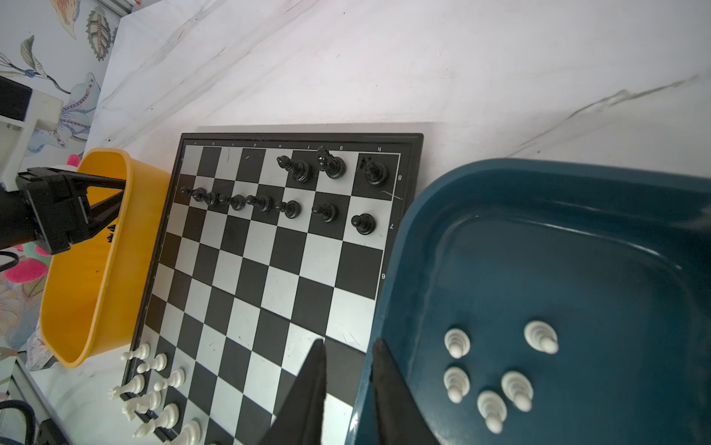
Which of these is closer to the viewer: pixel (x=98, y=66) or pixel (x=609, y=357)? Pixel (x=609, y=357)
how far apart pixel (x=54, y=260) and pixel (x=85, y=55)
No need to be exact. 18 inches
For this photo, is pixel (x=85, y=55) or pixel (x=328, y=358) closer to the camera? Pixel (x=328, y=358)
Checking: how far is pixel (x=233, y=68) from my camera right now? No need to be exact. 13 inches
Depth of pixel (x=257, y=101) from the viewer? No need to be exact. 12 inches
